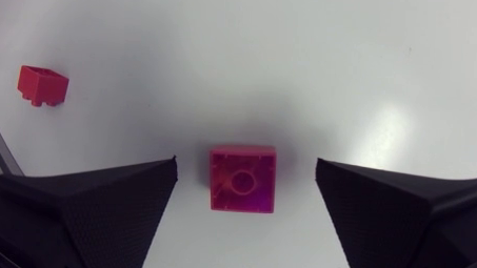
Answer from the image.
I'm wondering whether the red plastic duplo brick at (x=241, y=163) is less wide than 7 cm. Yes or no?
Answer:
Yes
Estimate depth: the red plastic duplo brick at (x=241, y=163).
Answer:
0.113 m
